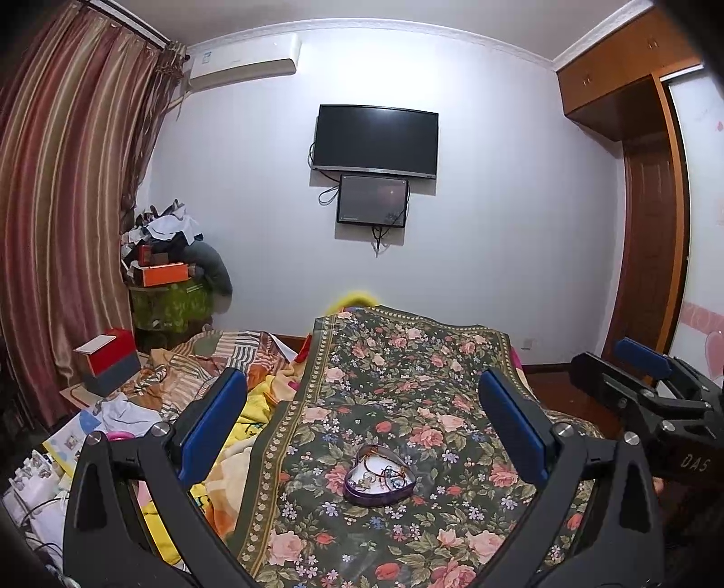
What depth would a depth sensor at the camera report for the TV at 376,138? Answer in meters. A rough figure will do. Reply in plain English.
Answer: Roughly 1.46 m.
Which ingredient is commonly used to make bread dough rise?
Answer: Yeast.
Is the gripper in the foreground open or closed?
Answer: It is open.
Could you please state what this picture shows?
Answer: The picture shows a gripper's view of a small container of assorted items on a floral cloth in a cluttered bedroom.
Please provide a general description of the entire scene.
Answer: The photo shows a cluttered bedroom in which a dark green floral cloth covers a large surface, with a small open container of assorted items resting on it. Two dark screens and an air conditioner are mounted on the pale far wall, while striped curtains and piles of fabric and other belongings occupy the left side. Black gripper parts with blue pads are visible in the foreground.
